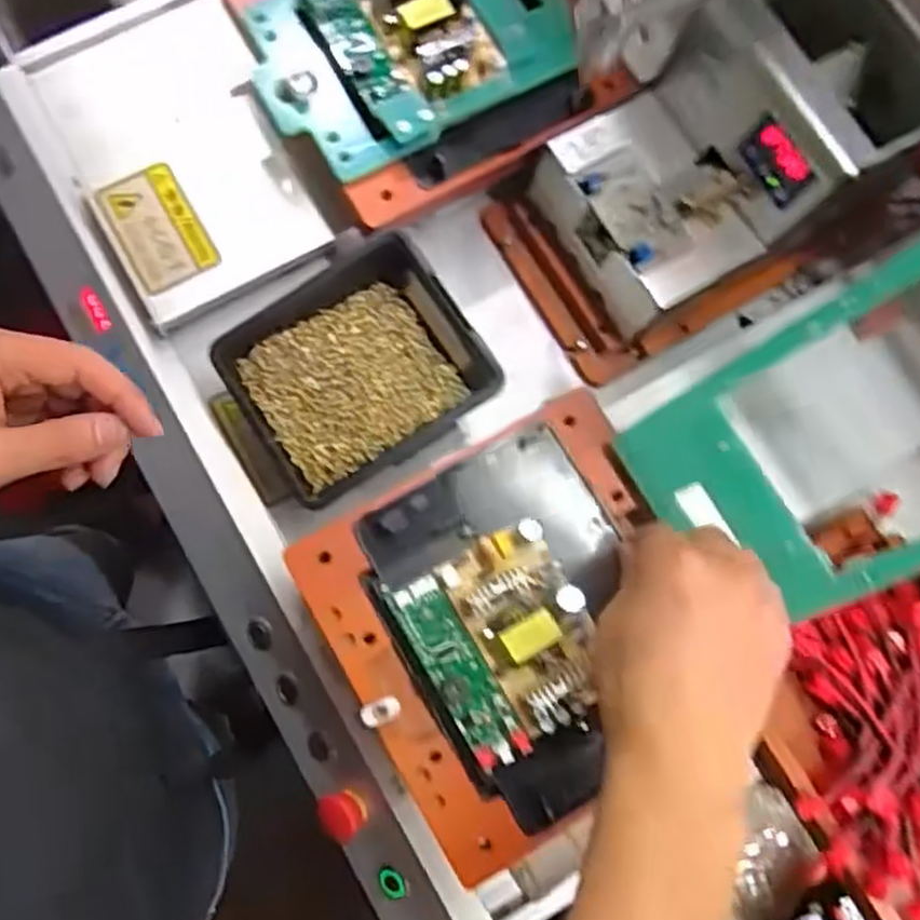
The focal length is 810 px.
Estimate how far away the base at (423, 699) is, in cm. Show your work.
Opposite edges: (406, 483), (584, 804)
Actual size ≈ 19.3 cm
Apparent size = √((584 - 406)² + (804 - 483)²) = 367 px
Depth = focal length × actual size / apparent size = 810 × 19.3 / 367 = 42.6 cm
